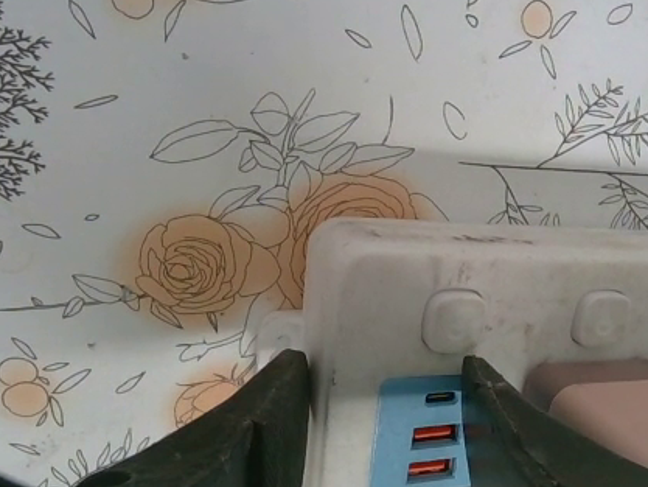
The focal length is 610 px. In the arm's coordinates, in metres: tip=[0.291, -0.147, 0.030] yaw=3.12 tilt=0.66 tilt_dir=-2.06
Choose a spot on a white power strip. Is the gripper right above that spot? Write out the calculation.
White power strip: pixel (586, 265)
Spot straight below the gripper: (383, 365)
Gap right in the picture ≈ 0.052 m
Gap up in the picture ≈ 0.023 m
Picture right, in the arm's axes = (cos(yaw), sin(yaw)) = (cos(3.12), sin(3.12)) = (-1.000, 0.022)
Picture up, in the arm's axes = (-sin(yaw), cos(yaw)) = (-0.022, -1.000)
Move = gap right · picture right + gap up · picture up = 0.052 · (-1.000, 0.022) + 0.023 · (-0.022, -1.000) = (-0.053, -0.022) m
New position = tip + move = (0.291, -0.147) + (-0.053, -0.022) = (0.238, -0.169) m
Distance to move = √((-0.053)² + (-0.022)²) = 0.057 m
Lined up (within 0.02 m)? 0.057 ≥ 0.02, so no
